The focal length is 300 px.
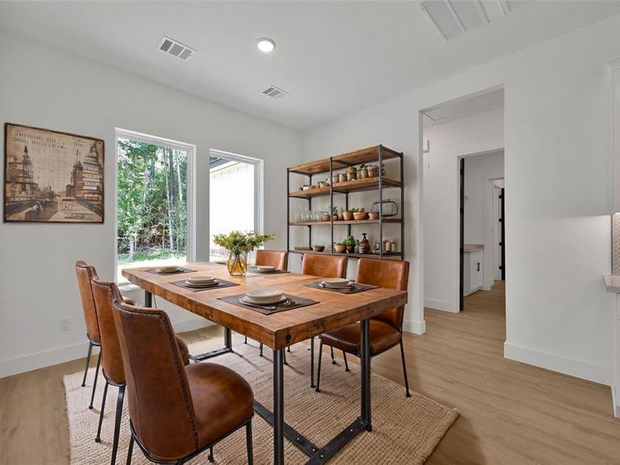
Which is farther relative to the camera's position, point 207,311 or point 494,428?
point 494,428

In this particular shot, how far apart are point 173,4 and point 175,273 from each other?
2021 millimetres

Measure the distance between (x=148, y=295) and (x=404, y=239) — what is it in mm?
2787

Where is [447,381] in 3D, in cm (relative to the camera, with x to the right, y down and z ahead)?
(108, 117, 233)

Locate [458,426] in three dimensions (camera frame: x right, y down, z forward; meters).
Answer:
(0.89, 1.17, 1.79)

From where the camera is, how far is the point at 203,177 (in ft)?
12.3

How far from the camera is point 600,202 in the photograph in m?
2.35

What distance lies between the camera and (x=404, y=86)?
3431 mm

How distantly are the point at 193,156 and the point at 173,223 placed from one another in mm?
868

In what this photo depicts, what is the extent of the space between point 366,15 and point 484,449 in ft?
9.74

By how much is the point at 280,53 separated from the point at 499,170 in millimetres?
5215

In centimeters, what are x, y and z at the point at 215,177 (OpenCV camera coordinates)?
(-128, -74, 405)

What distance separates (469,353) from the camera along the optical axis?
113 inches

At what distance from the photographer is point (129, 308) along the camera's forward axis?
924mm

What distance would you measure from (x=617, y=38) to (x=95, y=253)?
191 inches

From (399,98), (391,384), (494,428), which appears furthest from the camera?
(399,98)

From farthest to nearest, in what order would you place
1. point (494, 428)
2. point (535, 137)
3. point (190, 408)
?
1. point (535, 137)
2. point (494, 428)
3. point (190, 408)

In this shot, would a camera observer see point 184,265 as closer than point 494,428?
No

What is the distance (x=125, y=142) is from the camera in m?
3.27

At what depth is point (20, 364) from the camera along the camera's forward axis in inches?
98.1

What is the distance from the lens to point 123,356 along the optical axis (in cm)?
104

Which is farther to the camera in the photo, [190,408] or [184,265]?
[184,265]

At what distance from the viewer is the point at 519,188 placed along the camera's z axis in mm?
2769
